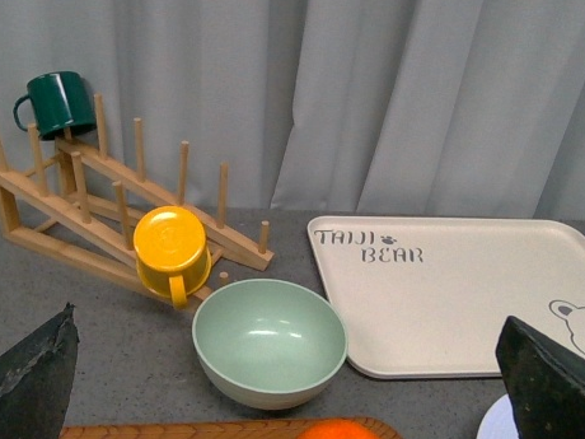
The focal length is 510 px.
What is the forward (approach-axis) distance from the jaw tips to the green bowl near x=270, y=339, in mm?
304 millimeters ahead.
